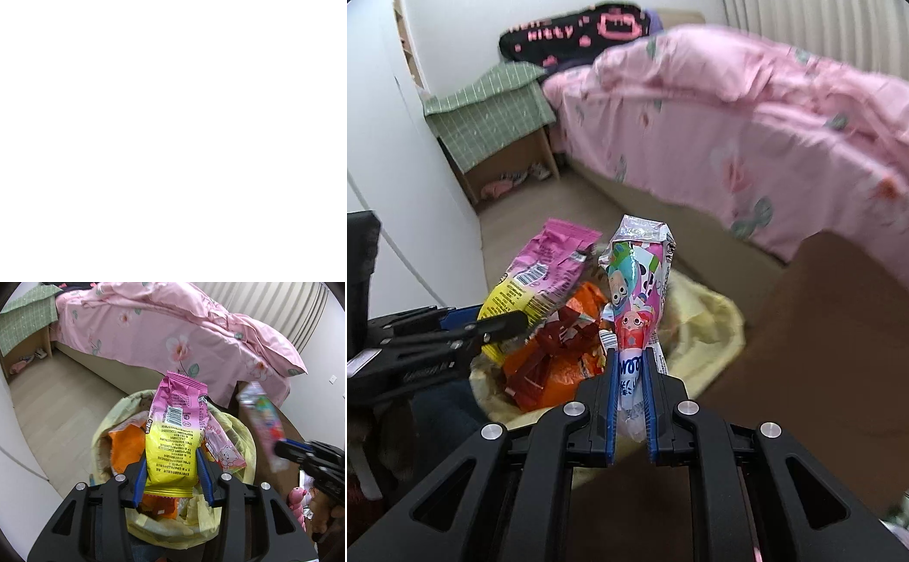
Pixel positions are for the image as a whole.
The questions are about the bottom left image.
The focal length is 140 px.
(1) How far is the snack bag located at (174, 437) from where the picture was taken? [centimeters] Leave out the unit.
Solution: 11.5
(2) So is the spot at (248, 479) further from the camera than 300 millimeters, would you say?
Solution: no
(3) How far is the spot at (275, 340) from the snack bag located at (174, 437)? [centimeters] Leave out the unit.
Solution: 51.3
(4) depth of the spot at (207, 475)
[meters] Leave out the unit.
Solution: 0.081
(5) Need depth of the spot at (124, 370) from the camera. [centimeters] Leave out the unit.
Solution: 65.5
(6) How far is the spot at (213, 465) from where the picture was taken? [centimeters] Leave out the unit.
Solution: 9.0
